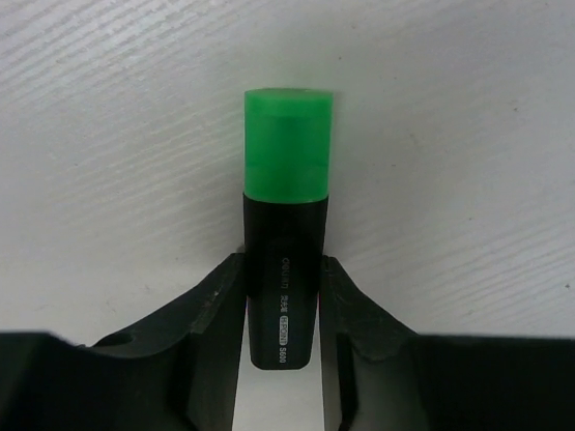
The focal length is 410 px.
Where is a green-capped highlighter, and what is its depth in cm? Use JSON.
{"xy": [287, 120], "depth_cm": 11.4}
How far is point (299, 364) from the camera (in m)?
0.16
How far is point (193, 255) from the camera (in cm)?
14.7
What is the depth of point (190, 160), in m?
0.13
